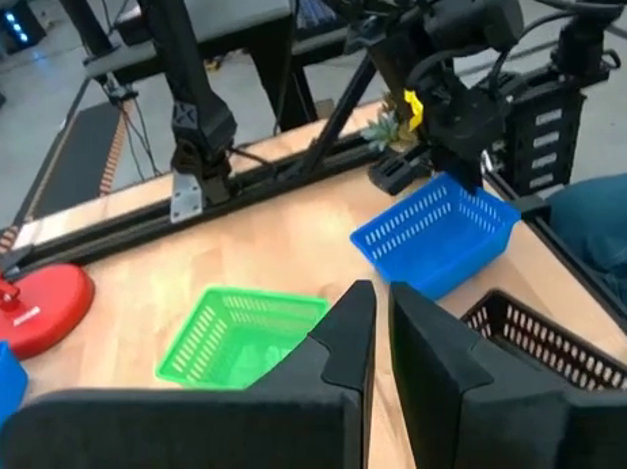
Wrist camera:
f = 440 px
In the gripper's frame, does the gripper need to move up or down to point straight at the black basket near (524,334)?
down

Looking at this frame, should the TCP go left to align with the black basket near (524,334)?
No.

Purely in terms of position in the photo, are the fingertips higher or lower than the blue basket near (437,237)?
Lower.

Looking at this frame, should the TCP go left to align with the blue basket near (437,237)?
No.

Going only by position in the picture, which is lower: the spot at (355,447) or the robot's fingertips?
The spot at (355,447).

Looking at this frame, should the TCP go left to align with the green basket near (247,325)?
Yes.

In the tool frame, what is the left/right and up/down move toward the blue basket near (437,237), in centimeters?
right 11 and down 13

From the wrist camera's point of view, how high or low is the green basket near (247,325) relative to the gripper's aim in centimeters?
down 22

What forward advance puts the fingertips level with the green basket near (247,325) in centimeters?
34

